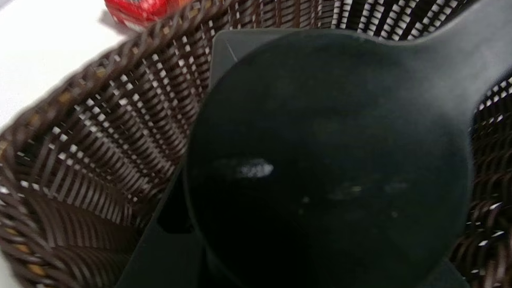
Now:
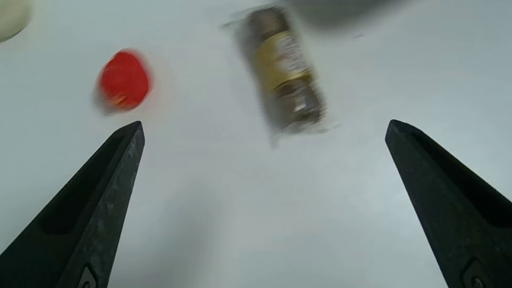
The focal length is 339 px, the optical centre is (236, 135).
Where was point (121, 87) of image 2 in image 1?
out of view
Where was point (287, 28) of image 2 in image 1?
out of view
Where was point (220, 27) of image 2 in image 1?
out of view
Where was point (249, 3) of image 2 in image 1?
out of view
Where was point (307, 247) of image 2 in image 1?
out of view
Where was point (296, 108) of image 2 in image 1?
out of view
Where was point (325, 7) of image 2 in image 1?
out of view
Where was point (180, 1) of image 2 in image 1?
out of view
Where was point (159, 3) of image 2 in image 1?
out of view
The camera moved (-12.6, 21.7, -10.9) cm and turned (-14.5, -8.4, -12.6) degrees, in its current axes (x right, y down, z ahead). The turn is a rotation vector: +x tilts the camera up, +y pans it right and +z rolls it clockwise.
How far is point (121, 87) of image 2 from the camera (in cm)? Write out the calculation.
Match in image 1: out of view, so can't triangulate
Depth by eye ≈ 29.2 cm
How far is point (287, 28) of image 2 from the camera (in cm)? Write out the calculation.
Match in image 1: out of view, so can't triangulate
Depth by eye ≈ 29.4 cm
